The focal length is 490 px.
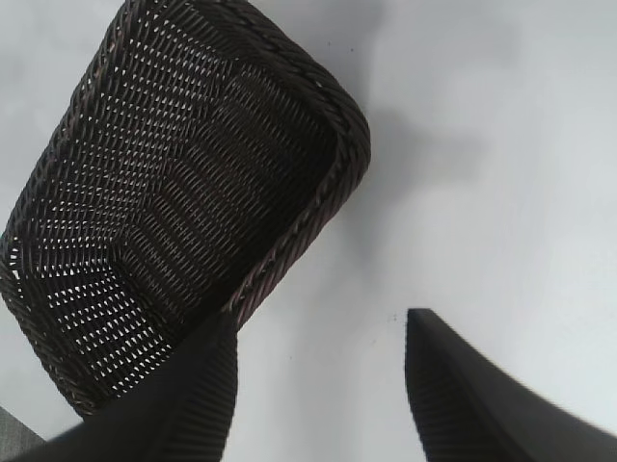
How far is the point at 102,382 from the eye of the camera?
351mm

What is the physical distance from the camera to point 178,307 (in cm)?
41.5

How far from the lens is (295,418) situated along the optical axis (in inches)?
14.52

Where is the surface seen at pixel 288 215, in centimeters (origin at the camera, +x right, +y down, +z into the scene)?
(-1.6, -0.4, 36.7)

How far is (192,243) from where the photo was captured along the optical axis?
1.333ft

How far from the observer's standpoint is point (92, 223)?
402 mm

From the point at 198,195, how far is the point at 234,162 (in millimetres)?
44

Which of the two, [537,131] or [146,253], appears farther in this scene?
[146,253]

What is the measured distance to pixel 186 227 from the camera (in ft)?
1.34

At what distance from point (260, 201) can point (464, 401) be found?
0.961 feet

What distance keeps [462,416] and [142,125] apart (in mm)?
336

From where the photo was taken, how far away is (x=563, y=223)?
11.71 inches

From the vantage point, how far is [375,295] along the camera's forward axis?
34.5 cm

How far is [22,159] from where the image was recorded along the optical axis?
487mm

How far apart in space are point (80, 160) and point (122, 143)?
1.27 inches

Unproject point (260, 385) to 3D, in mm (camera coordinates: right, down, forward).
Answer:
(-38, 127, 382)

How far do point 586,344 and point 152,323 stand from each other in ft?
1.03

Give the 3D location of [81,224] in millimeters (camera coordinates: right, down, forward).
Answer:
(-182, 3, 396)

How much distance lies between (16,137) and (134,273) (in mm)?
198
